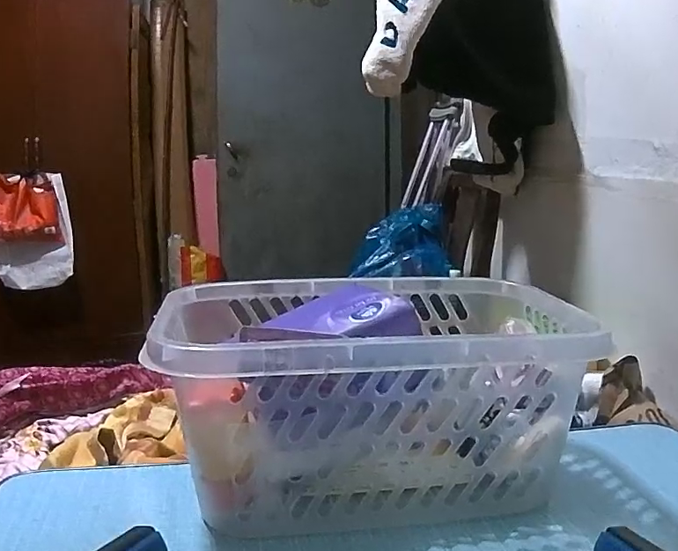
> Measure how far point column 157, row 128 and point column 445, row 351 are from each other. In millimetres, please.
2563 millimetres.
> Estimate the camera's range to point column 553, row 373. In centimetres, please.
38.4 centimetres.
